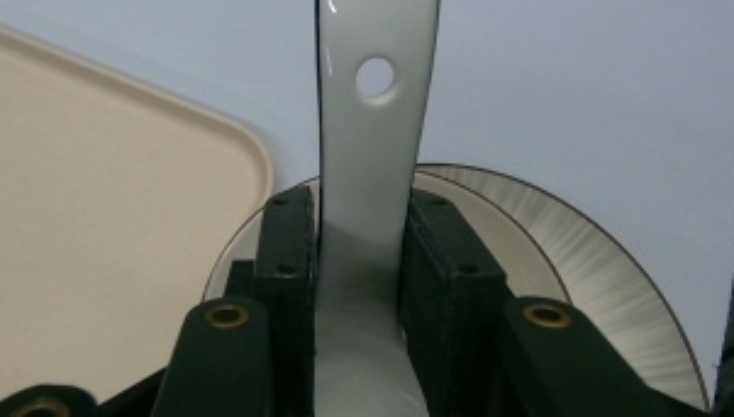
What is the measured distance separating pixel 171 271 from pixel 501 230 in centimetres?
14.0

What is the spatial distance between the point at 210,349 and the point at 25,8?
0.308m

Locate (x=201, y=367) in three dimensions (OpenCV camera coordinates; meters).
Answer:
(-0.020, 0.019, 0.061)

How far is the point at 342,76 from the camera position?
87mm

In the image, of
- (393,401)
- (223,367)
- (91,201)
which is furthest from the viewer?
(91,201)

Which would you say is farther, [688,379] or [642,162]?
[642,162]

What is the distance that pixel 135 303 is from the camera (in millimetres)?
219

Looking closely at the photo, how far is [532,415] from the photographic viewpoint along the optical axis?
6.5 cm

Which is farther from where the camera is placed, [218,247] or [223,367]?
[218,247]

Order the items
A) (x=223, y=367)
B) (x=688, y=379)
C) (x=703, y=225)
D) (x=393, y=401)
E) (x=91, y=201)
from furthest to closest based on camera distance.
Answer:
(x=703, y=225) → (x=91, y=201) → (x=688, y=379) → (x=393, y=401) → (x=223, y=367)

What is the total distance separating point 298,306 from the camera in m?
0.078

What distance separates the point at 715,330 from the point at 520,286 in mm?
120

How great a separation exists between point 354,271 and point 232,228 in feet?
0.474

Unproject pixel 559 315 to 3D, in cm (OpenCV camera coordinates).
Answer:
(2.7, 1.5, 7.7)

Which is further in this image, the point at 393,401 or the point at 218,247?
the point at 218,247

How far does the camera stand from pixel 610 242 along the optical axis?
22.3cm

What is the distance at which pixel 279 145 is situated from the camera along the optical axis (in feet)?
0.845

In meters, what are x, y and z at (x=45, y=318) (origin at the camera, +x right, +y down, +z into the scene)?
(-0.138, 0.047, 0.213)

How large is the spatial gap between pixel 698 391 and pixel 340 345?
164 millimetres

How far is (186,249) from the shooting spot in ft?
0.758

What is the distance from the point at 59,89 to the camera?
0.848 ft

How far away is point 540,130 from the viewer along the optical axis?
0.898ft

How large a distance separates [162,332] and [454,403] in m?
0.167
